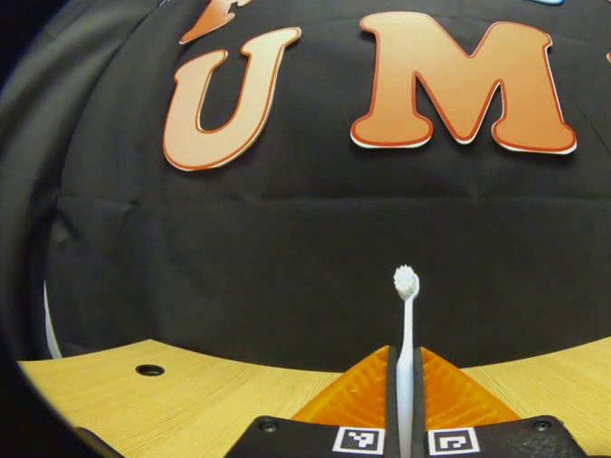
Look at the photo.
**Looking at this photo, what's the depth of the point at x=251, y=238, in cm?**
around 47.9 centimetres

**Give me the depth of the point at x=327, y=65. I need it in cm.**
around 43.6 centimetres

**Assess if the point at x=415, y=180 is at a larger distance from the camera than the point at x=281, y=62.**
no

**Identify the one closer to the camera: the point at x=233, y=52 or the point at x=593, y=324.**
the point at x=593, y=324

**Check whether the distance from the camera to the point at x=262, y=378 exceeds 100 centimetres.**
no

